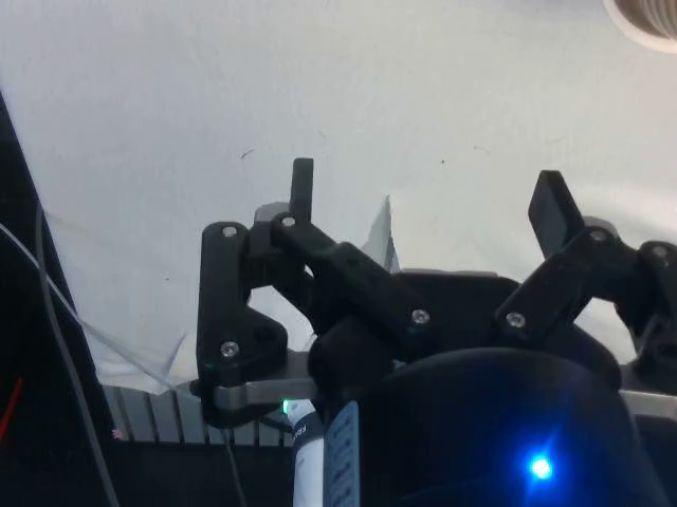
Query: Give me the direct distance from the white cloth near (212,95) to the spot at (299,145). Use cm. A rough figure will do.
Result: 10 cm
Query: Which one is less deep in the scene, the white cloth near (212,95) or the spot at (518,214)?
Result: the white cloth near (212,95)
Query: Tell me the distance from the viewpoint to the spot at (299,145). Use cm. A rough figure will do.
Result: 64 cm
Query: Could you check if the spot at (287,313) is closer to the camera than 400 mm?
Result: no
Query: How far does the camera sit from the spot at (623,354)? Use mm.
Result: 863 mm
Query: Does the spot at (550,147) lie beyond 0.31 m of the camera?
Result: yes
